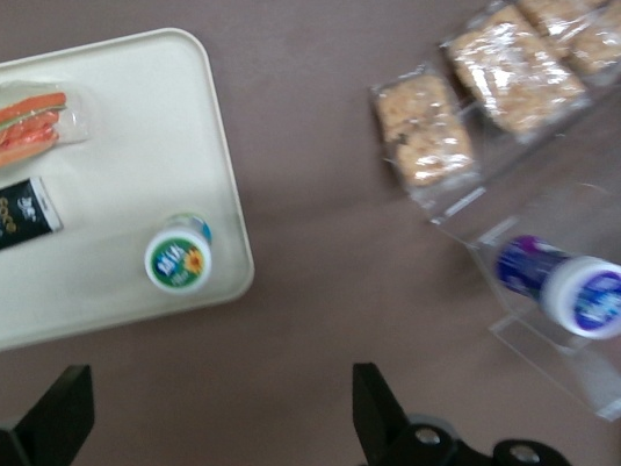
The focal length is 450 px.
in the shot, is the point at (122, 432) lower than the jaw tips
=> Yes.
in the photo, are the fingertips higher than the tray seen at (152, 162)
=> No.
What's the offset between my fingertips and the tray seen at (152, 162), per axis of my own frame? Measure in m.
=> 0.090 m to the left, 0.068 m up and 0.286 m forward, gripper frame.
